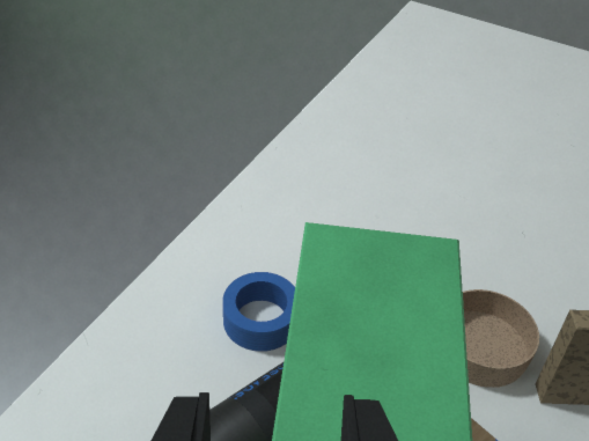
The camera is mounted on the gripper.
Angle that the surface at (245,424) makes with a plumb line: 82°
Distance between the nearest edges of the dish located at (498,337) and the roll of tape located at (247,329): 0.085m
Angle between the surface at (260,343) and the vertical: 0°
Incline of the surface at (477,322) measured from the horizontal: 0°
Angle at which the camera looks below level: 44°
